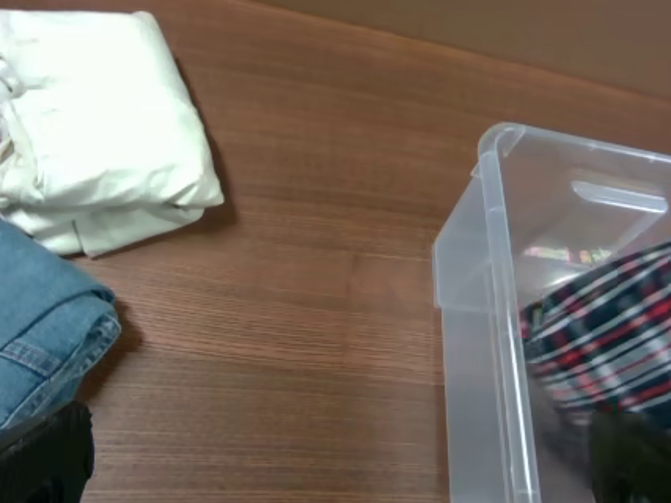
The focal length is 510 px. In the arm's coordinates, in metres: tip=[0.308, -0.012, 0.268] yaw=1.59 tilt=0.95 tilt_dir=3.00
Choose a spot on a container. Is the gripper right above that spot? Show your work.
Container: at (572, 201)
Where the gripper would land: (249, 483)
Offset right in the image ≈ 0.229 m
Offset up in the image ≈ 0.202 m
Image right, in the arm's axes = (cos(yaw), sin(yaw)) = (cos(1.59), sin(1.59)) = (-0.019, 1.000)
Image up, in the arm's axes = (-sin(yaw), cos(yaw)) = (-1.000, -0.019)
Move = offset right × image right + offset up × image up = 0.229 × (-0.019, 1.000) + 0.202 × (-1.000, -0.019) = (-0.206, 0.225) m
Goal = tip + move = (0.308, -0.012) + (-0.206, 0.225) = (0.102, 0.213) m
Distance to move = √((-0.206)² + 0.225²) = 0.305 m
Lined up (within 0.02 m)? 0.305 ≥ 0.02, so no
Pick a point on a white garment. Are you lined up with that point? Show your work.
White garment: at (98, 178)
Where the gripper would land: (249, 483)
Offset right in the image ≈ -0.121 m
Offset up in the image ≈ 0.179 m
Image right, in the arm's axes = (cos(yaw), sin(yaw)) = (cos(1.59), sin(1.59)) = (-0.019, 1.000)
Image up, in the arm's axes = (-sin(yaw), cos(yaw)) = (-1.000, -0.019)
Move = offset right × image right + offset up × image up = -0.121 × (-0.019, 1.000) + 0.179 × (-1.000, -0.019) = (-0.177, -0.124) m
Goal = tip + move = (0.308, -0.012) + (-0.177, -0.124) = (0.131, -0.136) m
Distance to move = √((-0.177)² + (-0.124)²) = 0.216 m
Lined up (within 0.02 m)? 0.216 ≥ 0.02, so no
